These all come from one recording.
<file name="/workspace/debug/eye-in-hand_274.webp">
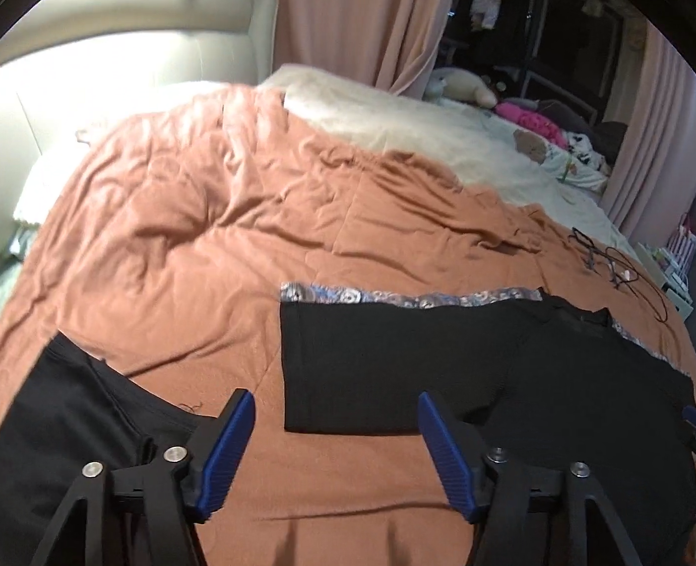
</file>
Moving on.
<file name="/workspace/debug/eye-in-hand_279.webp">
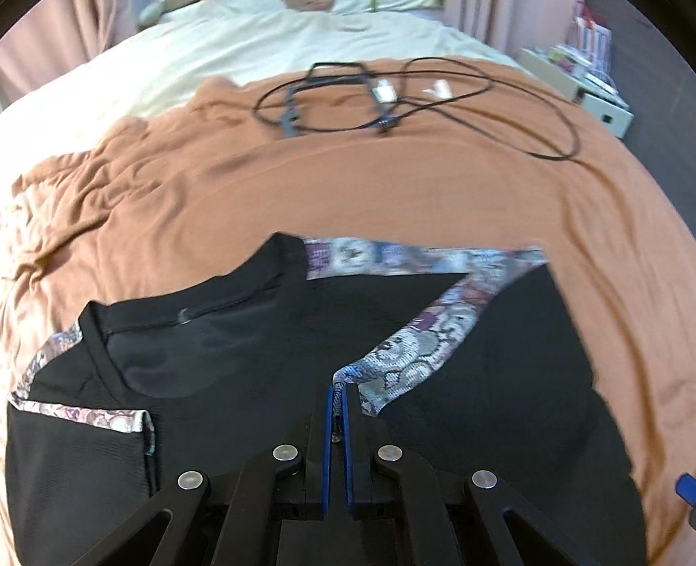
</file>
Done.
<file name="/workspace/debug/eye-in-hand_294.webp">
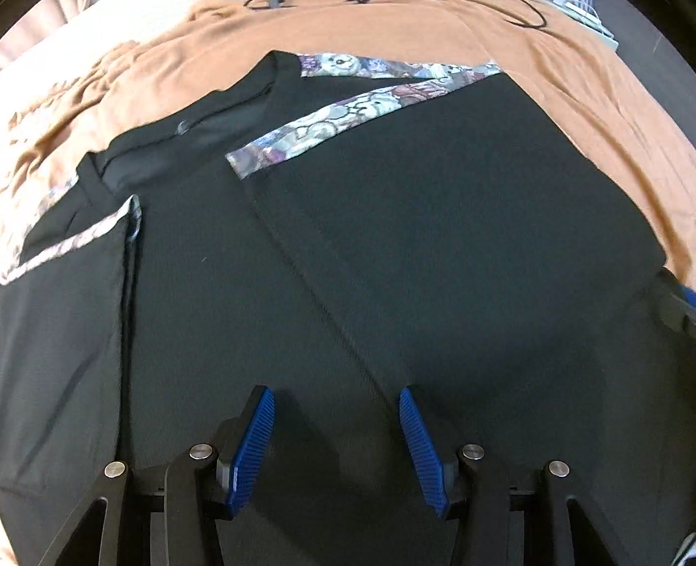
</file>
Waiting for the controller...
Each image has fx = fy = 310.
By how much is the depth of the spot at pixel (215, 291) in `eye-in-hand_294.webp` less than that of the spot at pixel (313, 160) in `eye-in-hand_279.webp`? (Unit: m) 0.115 metres
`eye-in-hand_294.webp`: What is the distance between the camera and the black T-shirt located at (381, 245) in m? 0.138 metres
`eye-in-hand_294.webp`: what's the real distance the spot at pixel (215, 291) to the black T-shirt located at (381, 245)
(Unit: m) 0.079 metres
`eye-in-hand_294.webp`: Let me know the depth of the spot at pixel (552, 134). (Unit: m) 0.166 metres
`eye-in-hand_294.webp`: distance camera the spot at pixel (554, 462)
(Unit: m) 0.061 metres
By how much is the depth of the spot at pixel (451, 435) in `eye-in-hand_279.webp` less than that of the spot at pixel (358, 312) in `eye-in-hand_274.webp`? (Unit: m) 0.190 metres
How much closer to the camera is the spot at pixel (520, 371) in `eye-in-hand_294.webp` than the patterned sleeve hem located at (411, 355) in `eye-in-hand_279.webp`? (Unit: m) 0.059 metres
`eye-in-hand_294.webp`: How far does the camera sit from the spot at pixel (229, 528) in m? 0.093 metres
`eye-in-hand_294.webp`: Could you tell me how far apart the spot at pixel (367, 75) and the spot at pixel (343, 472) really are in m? 0.254 metres
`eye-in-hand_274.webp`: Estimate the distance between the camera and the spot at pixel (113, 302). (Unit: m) 0.279 metres
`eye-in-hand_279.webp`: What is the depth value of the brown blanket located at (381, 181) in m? 0.242 metres
